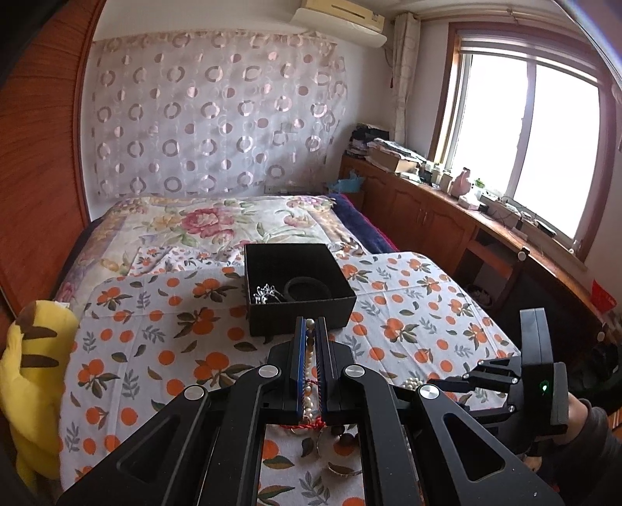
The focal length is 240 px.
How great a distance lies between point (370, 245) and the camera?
112.7cm

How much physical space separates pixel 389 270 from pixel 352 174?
1.854 m

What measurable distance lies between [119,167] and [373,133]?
2295 millimetres

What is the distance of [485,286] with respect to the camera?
56.29 inches

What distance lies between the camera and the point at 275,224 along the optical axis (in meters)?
1.146

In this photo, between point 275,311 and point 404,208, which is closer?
point 275,311

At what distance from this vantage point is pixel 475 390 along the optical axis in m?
0.235

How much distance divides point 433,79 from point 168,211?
7.604 feet

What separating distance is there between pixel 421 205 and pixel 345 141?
3.687 feet

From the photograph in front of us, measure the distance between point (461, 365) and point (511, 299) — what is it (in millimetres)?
609

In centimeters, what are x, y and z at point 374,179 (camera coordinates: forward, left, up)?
(188.0, -54.0, 72.2)

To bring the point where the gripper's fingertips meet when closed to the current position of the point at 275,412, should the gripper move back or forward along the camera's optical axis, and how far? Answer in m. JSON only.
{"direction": "back", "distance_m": 0.064}

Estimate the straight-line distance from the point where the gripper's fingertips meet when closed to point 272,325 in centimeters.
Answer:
15.3

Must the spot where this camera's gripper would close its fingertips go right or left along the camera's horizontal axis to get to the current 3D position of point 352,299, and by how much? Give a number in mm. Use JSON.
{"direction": "right", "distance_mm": 51}

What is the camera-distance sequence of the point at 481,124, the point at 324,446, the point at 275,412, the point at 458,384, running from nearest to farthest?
the point at 275,412 → the point at 324,446 → the point at 458,384 → the point at 481,124

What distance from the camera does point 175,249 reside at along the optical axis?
845 mm

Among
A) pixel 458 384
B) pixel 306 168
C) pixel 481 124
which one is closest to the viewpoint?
pixel 458 384

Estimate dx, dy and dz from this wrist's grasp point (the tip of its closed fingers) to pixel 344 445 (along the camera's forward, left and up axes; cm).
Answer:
(5.1, -3.3, -13.9)

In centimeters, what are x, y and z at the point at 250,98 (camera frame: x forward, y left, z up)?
(158.4, 50.0, 137.2)

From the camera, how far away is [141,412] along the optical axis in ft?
0.528

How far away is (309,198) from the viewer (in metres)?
1.504

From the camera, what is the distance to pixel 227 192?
200.7 centimetres

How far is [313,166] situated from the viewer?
2.152m

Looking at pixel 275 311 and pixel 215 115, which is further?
pixel 215 115

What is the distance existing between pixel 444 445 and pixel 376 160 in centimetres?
212.3

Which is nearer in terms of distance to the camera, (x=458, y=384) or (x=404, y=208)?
(x=458, y=384)

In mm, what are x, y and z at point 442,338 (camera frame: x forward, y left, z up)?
(317, -204, -113)
